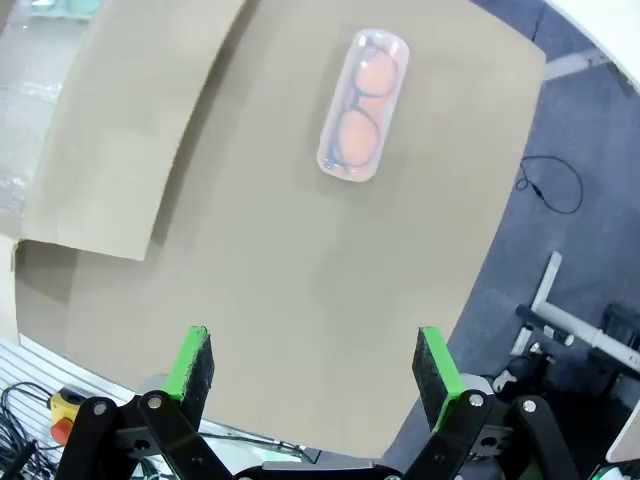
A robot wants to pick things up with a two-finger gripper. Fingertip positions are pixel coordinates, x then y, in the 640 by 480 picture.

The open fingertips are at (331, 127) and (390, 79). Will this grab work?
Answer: No

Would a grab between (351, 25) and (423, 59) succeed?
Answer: No

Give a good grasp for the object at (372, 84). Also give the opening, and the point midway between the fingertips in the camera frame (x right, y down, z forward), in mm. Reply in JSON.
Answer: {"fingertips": [[323, 89], [399, 115]], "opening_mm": 84, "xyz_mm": [43, -149, 352]}

